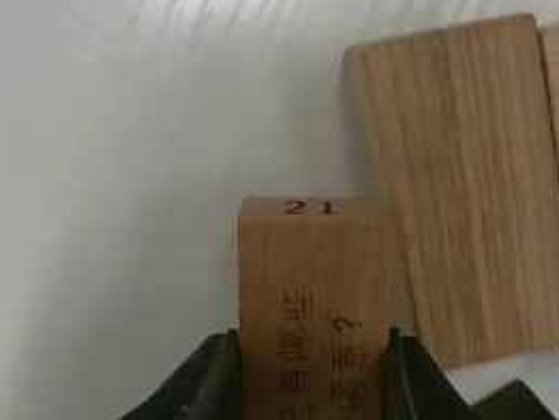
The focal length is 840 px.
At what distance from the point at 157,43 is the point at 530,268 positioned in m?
0.081

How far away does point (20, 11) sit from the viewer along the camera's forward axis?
16.1 centimetres

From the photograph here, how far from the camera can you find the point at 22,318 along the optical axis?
171mm

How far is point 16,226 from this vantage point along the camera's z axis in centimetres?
16.8

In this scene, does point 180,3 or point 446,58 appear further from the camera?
point 180,3

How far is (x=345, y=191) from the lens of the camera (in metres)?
0.169

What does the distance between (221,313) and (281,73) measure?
1.95 inches

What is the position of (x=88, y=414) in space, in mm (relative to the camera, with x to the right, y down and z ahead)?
(-39, 42, 175)

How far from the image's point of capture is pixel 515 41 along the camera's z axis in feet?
0.446

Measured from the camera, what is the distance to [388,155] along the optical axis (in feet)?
0.455

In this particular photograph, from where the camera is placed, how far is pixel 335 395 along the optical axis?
13.5 cm

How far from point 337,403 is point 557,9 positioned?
90 millimetres

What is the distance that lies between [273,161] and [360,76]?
0.110 feet

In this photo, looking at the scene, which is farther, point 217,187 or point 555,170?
point 217,187

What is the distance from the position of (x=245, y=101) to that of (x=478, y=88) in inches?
1.90

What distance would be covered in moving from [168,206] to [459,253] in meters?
0.059

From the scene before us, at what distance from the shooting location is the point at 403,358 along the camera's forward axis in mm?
127

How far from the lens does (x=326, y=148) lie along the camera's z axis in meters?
0.167

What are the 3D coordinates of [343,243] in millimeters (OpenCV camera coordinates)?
(10, 5, 129)

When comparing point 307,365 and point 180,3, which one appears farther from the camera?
point 180,3

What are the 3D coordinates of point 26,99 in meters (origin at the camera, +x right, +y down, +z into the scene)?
(-0.047, -0.021, 0.164)
